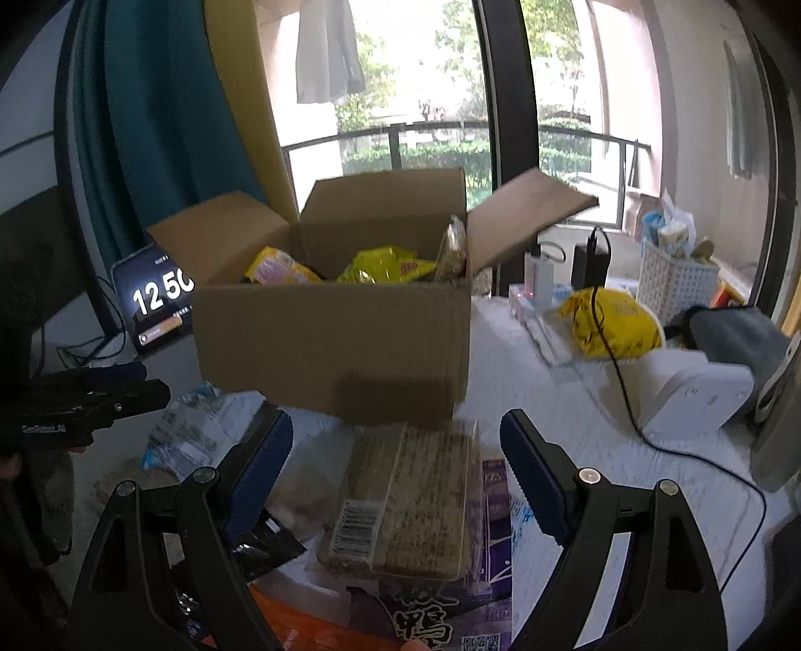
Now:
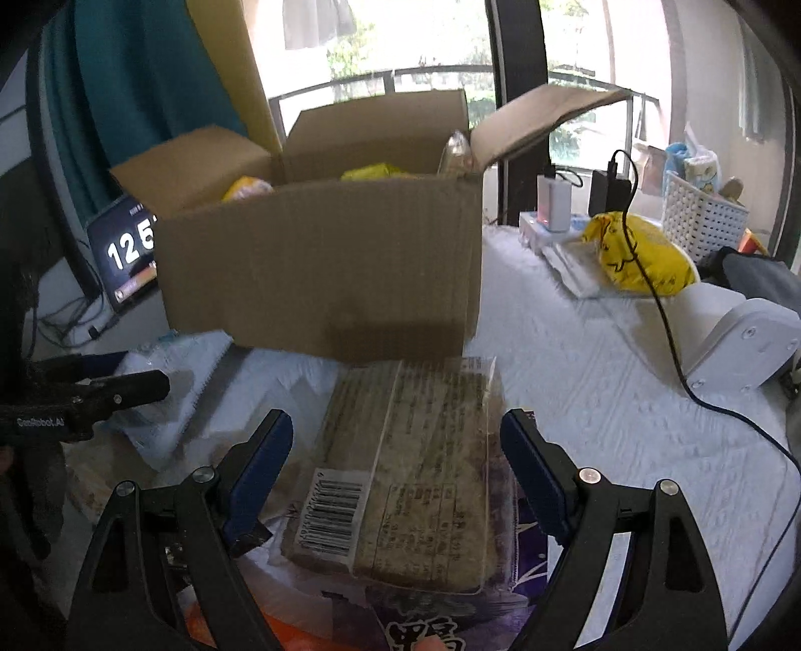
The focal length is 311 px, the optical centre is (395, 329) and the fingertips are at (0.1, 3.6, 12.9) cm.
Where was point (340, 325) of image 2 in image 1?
[354, 391]
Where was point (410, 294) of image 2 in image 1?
[413, 372]
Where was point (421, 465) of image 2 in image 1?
[419, 496]
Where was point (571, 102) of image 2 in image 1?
[552, 204]
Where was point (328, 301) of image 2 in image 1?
[343, 372]
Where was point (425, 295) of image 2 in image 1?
[423, 373]
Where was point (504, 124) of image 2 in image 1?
[495, 222]
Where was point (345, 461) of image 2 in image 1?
[365, 494]
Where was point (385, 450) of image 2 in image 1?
[394, 487]
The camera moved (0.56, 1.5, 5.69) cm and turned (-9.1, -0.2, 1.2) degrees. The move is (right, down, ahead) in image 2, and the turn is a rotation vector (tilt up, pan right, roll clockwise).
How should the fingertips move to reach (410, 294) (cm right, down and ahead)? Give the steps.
Same point in image 1: (413, 372)
Lens distortion: small
Without the rotation = (413, 372) rotated by (9.1, 0.2, -1.2) degrees = (414, 322)
Shift in y = 322 - 294 = 28 px
Pixels from centre = 322 - 329 = -7 px
Depth = (focal length × move down - pixels from centre × move ahead) / shift = (311 × 1.5 - (-7) × 5.69) / 28 = (466.5 - (-39.83)) / 28 = 506.33 / 28 = 18.1 cm
Right of the camera = (x - centre x) × depth / focal length = (410 - 395) × 18.1 / 311 = 0.9 cm
Down from the camera = (y - centre y) × depth / focal length = (294 - 329) × 18.1 / 311 = -2.0 cm
From the fingertips = (right, down, depth) - fingertips = (0.9, -2.0, 18.1) - (0.1, 3.6, 12.9) = (0.8, -5.6, 5.2) cm
Between the fingers? no
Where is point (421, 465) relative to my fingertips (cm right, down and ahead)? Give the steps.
Same point in image 1: (419, 496)
Lens distortion: too large to triangulate
Depth ≈ 11.0 cm
Right of the camera ≈ 1.0 cm
Down from the camera ≈ 5.2 cm
From the fingertips = (right, down, depth) - fingertips = (1.0, 5.2, 11.0) - (0.1, 3.6, 12.9) = (0.9, 1.6, -1.9) cm
Between the fingers? yes
